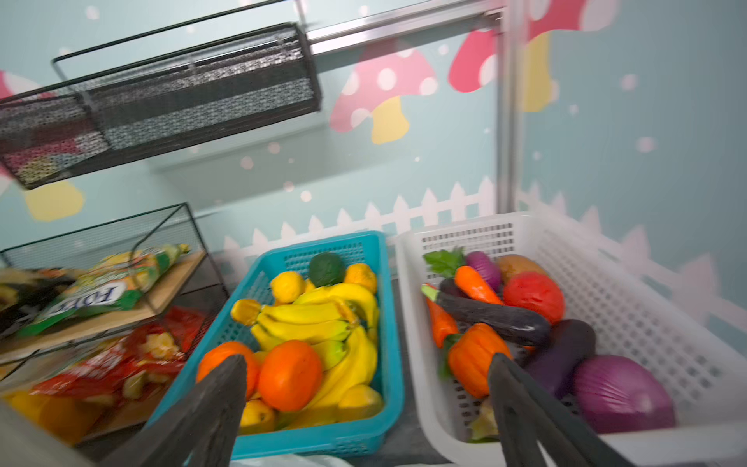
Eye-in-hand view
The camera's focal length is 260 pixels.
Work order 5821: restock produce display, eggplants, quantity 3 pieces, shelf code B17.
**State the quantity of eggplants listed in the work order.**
3 pieces

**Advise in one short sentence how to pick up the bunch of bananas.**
Grip the bunch gently and lift it slowly so that nothing around it gets knocked out.

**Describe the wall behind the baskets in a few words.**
Pale blue with mushrooms and a white picket fence

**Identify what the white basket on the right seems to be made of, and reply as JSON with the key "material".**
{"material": "plastic"}

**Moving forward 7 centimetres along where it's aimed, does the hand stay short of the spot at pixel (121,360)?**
Yes

